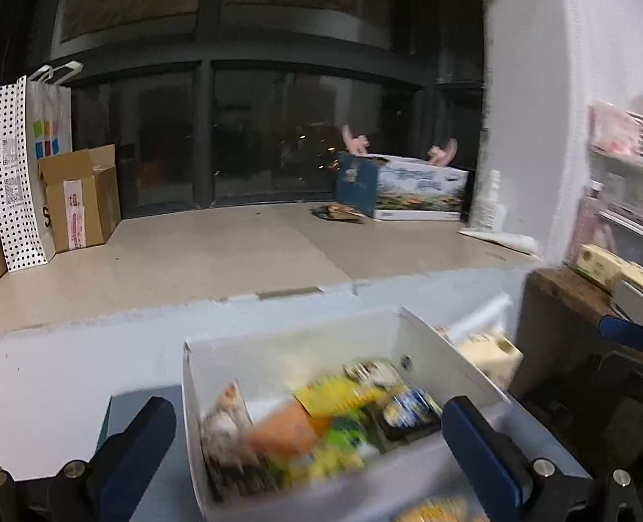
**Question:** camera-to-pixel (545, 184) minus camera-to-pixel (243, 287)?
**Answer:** Approximately 21.5 centimetres.

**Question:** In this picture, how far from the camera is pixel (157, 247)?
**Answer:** Approximately 56.7 centimetres.

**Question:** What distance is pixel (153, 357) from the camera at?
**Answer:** Approximately 38.0 centimetres.

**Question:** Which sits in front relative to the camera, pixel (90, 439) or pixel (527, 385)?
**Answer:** Pixel (90, 439).

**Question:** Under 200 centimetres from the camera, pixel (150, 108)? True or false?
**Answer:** True.

